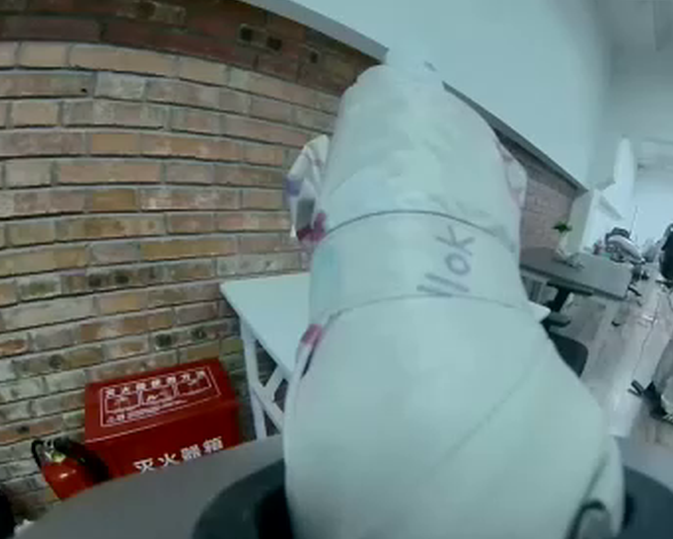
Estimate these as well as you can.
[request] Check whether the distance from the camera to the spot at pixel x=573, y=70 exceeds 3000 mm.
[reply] nope
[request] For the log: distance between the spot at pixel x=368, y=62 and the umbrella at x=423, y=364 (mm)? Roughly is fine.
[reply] roughly 1044 mm
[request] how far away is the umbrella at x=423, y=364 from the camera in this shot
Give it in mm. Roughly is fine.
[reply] roughly 64 mm
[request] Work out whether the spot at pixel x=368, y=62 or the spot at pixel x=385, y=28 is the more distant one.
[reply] the spot at pixel x=368, y=62
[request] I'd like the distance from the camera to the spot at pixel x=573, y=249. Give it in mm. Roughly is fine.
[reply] roughly 2429 mm
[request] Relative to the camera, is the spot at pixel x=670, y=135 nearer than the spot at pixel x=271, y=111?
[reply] nope
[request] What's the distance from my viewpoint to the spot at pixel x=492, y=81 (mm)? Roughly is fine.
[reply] roughly 983 mm
